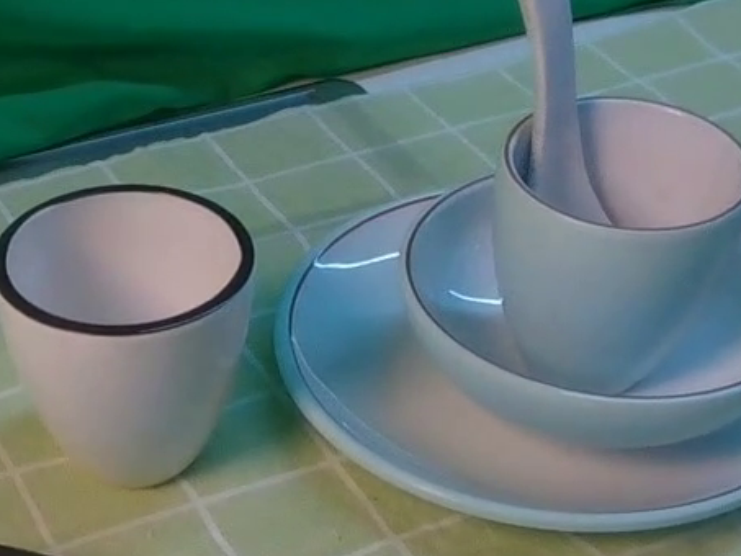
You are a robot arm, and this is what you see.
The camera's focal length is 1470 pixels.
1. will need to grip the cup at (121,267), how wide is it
6.9 cm.
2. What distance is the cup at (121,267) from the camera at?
45.3 cm.
